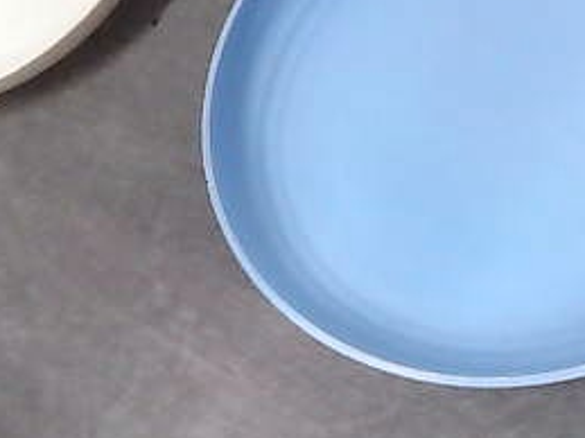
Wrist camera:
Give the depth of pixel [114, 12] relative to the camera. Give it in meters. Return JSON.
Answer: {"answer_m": 0.418}
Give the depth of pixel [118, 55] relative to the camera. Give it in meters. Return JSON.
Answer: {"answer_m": 0.409}
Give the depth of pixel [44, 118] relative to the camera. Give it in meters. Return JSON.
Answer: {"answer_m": 0.408}
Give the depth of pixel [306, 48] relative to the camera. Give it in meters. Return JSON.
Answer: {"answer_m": 0.377}
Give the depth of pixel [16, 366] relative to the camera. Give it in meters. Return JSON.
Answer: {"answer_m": 0.368}
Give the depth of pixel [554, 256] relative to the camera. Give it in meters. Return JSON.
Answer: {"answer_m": 0.325}
